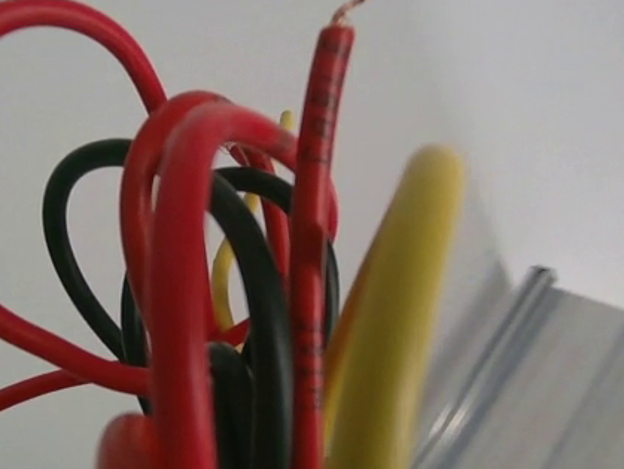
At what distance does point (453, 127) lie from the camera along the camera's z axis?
2.477 feet

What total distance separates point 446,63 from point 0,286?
0.55 metres

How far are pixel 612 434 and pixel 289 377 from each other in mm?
820

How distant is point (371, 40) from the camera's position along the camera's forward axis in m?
0.63

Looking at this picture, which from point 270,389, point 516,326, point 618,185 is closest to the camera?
point 270,389

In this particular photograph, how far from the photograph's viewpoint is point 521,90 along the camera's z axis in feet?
2.72

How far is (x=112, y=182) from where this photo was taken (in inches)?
17.84

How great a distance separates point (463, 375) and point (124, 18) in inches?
26.49

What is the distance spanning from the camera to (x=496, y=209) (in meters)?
0.87

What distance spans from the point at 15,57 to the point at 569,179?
33.61 inches

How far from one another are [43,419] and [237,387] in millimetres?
471

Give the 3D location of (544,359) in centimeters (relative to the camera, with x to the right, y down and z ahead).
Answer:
(32.4, 17.7, 84.4)

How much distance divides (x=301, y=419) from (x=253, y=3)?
50.8 cm

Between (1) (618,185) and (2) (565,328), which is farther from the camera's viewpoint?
(1) (618,185)

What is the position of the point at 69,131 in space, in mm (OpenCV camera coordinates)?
(-186, -79, 432)

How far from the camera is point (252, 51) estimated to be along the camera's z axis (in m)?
0.53

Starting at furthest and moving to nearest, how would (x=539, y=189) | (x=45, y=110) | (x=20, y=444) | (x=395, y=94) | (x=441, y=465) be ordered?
(x=539, y=189)
(x=441, y=465)
(x=395, y=94)
(x=20, y=444)
(x=45, y=110)

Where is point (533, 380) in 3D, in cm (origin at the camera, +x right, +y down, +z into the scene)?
(30.6, 20.4, 83.3)

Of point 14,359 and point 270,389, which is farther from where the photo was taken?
point 14,359

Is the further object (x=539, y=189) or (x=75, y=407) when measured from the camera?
(x=539, y=189)

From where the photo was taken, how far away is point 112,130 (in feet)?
1.49

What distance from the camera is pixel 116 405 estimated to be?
1.681ft

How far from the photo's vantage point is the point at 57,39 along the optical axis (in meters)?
0.41
